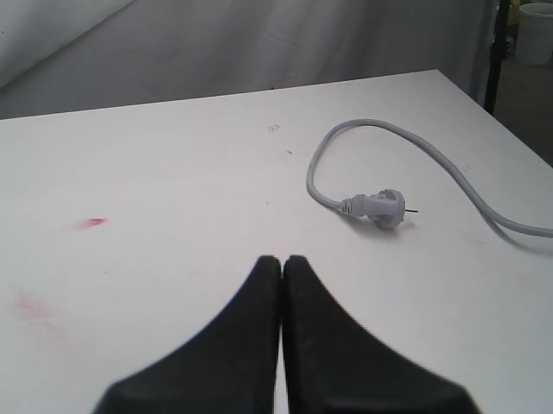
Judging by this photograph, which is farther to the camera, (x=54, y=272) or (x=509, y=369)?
(x=54, y=272)

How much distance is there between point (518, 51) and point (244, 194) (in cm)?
232.2

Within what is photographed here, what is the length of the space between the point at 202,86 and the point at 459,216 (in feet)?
2.281

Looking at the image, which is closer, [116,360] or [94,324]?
[116,360]

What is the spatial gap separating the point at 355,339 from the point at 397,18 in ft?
3.173

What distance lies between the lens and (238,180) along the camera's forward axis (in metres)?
0.473

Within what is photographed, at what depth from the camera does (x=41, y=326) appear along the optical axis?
0.331 m

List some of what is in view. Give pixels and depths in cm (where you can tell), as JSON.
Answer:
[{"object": "grey cable", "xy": [421, 143]}, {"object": "grey plug", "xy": [378, 208], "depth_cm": 35.9}]

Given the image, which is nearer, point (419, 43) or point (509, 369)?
point (509, 369)

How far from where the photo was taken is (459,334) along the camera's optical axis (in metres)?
0.298

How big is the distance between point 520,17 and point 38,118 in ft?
7.698

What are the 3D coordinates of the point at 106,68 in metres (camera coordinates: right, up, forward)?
(-0.355, 0.255, 0.901)

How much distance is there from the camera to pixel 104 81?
0.915 meters

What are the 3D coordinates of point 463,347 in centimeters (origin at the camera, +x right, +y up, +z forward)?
(12.7, -10.6, 29.0)

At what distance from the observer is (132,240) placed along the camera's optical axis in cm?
40.5

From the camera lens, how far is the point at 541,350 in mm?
283

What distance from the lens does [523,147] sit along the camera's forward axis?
1.581ft

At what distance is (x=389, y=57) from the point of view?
96.8cm
